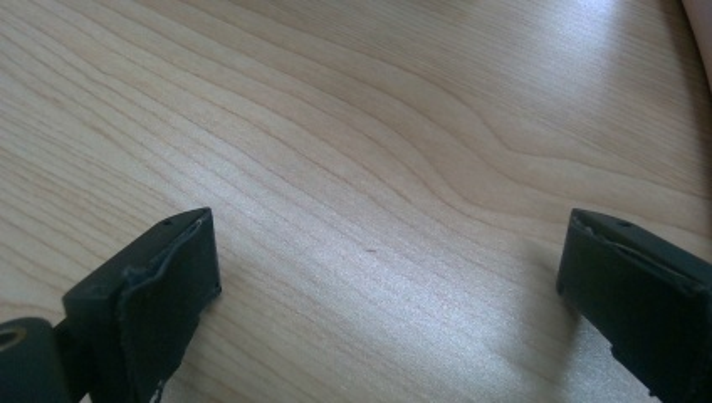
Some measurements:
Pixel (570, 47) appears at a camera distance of fourteen centimetres.
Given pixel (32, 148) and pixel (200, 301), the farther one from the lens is pixel (32, 148).
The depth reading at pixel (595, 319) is eight centimetres.
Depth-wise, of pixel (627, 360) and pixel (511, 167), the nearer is pixel (627, 360).
